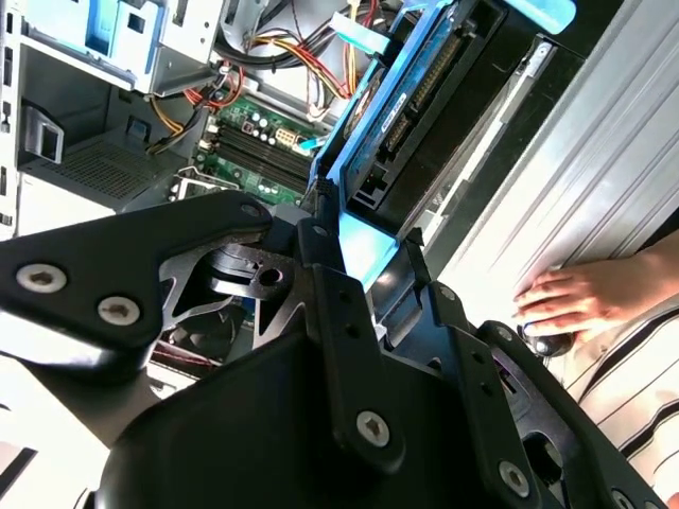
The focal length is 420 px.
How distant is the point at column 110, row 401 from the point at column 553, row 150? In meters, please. My estimate is 0.482 m.
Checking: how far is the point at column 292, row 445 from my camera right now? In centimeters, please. It's about 6.3 cm away.
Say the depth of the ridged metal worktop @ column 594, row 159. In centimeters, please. The depth is 44.4 cm.
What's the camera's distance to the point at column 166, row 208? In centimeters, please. Looks like 9.4 cm.
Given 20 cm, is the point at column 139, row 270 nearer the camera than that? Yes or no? Yes
